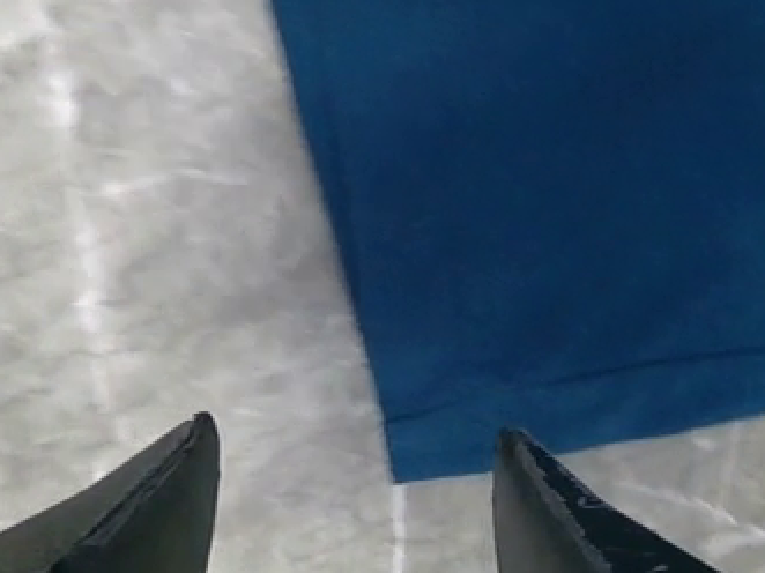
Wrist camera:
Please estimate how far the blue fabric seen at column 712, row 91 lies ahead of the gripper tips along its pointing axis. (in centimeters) 4.9
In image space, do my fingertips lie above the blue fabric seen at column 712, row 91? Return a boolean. false
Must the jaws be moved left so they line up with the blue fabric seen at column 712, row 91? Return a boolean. false
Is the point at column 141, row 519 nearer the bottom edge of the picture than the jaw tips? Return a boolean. true
